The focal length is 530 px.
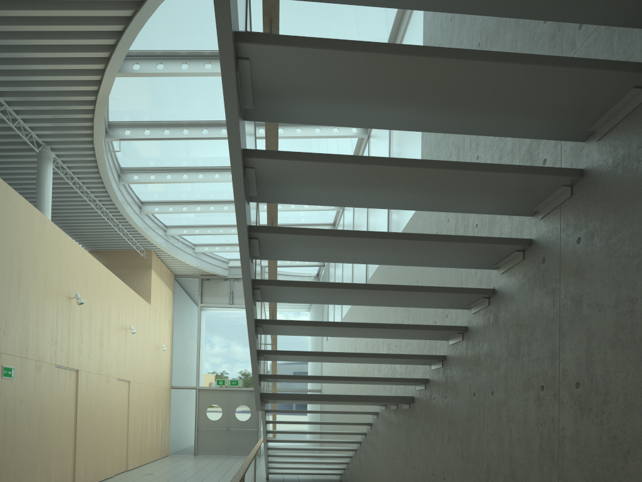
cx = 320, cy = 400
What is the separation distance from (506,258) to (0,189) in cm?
612

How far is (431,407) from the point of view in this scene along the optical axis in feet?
15.3

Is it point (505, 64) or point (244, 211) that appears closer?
point (505, 64)

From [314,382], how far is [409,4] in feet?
11.5

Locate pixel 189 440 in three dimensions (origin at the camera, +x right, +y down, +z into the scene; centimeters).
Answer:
(-412, 124, 1672)

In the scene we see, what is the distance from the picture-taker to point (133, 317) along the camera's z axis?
12.2 m

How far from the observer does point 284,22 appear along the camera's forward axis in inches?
246

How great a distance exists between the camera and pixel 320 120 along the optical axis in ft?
7.41

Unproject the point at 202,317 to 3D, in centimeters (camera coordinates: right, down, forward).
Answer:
(-374, -263, 1684)

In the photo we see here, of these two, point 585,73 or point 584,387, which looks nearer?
point 585,73

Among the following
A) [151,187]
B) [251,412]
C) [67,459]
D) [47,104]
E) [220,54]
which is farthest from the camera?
[251,412]

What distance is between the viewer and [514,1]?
1.79 m

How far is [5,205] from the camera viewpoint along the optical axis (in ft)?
21.2

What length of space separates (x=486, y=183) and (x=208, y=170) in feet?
29.1

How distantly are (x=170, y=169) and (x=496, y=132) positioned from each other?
9139 millimetres

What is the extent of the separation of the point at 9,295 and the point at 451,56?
6.43 m

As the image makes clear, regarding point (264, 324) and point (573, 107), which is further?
point (264, 324)

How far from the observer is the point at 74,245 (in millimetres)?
8661

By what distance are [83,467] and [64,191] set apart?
5.08 m

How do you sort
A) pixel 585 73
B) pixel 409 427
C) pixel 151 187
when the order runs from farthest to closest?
pixel 151 187
pixel 409 427
pixel 585 73

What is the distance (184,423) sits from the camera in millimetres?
16721

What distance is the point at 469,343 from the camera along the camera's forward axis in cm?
378

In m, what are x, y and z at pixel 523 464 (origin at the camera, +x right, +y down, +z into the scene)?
(1.10, 0.35, 2.90)
